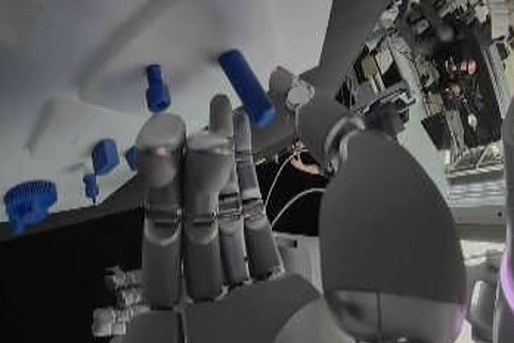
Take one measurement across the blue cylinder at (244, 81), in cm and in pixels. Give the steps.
Physical size ≈ 4.9 cm
Edges: (228, 50), (267, 123)
Size in pixels = sqrt((267 - 228)^2 + (123 - 50)^2) = 83 px
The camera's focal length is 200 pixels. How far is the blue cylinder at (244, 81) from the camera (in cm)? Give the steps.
Depth = focal length * physical size / size in pixels = 200 * 4.9 / 83 = 11.8 cm
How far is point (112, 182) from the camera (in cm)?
21.0
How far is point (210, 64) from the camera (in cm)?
12.5
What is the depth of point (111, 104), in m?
0.094
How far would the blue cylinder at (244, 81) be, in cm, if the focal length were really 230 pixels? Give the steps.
Depth = focal length * physical size / size in pixels = 230 * 4.9 / 83 = 13.6 cm
